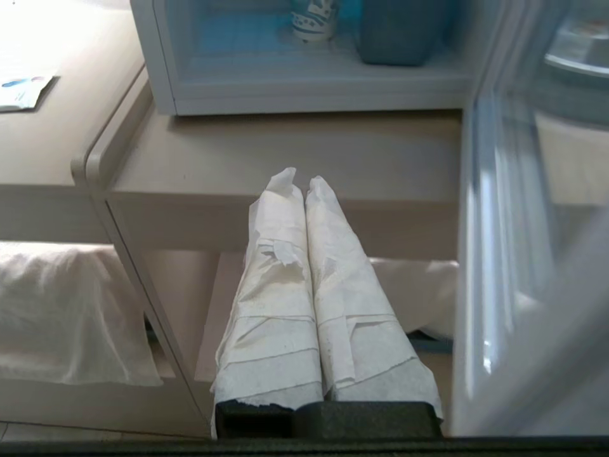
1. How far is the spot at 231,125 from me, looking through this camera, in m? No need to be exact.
0.48 meters
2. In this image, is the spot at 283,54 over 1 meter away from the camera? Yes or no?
No
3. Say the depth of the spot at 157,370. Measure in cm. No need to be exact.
79 centimeters
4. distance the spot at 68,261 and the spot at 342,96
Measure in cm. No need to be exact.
56 centimeters
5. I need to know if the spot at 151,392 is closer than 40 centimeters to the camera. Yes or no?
No
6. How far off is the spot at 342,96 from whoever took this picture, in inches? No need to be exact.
19 inches
